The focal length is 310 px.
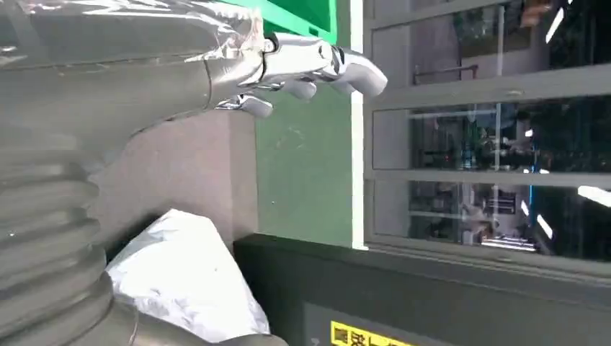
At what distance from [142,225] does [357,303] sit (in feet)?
0.575

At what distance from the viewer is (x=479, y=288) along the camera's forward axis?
0.194m

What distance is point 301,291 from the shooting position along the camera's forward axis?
269 mm

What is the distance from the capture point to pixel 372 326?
9.22 inches

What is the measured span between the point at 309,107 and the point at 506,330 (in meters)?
0.382

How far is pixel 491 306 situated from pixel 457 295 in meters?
0.020

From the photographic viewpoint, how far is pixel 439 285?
0.679 ft

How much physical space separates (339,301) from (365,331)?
3.0 cm

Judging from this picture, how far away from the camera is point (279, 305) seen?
28.3 centimetres

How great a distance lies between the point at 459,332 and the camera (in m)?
0.202

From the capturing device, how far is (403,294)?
221mm

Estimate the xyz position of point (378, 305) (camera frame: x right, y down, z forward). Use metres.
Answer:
(0.051, 0.098, 0.231)

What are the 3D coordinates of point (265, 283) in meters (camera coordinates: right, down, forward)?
(-0.043, 0.103, 0.291)

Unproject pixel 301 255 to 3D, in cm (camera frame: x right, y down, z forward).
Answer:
(-0.8, 7.0, 26.8)

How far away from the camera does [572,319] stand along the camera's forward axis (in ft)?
0.561

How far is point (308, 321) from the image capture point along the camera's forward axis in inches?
10.45
